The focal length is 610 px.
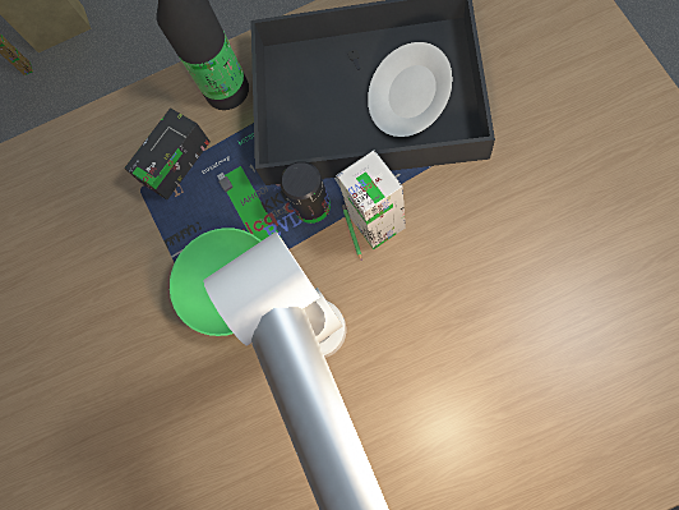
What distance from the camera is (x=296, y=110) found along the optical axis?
1.131 m

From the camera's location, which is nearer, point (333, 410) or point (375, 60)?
point (333, 410)

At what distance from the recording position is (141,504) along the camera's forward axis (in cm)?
97.6

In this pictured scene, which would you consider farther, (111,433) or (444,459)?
(111,433)

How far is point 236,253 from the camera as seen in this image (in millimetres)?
1059

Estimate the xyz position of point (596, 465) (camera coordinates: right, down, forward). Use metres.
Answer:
(0.378, 0.310, 0.911)

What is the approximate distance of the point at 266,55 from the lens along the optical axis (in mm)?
1173

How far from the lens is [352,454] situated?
517mm

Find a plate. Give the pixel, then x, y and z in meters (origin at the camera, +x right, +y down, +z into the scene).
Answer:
(410, 88), at (0.125, -0.294, 1.073)

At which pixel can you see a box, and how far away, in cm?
(167, 154), 105.9 cm

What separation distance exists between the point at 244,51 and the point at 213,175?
0.266 meters

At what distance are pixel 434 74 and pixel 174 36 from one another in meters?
0.436

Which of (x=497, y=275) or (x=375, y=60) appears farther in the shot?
(x=375, y=60)

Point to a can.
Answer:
(305,192)

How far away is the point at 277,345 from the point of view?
0.519 m

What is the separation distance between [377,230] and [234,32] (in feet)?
4.526

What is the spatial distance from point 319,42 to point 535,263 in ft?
1.898

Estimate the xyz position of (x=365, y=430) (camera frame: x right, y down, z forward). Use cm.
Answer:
(4.1, 27.4, 96.5)

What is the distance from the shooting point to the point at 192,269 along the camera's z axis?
1.049 meters

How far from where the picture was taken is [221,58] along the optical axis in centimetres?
102.2
